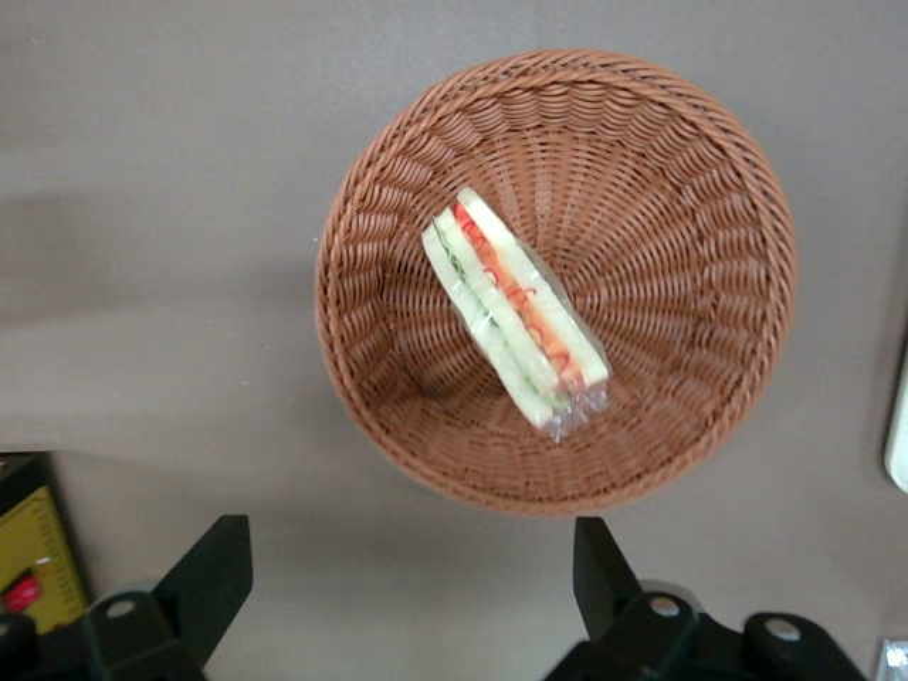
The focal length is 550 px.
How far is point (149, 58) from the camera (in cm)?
34.6
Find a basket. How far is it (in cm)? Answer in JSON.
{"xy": [668, 213], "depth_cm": 35.6}
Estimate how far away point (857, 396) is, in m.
0.410
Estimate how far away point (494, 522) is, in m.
0.453
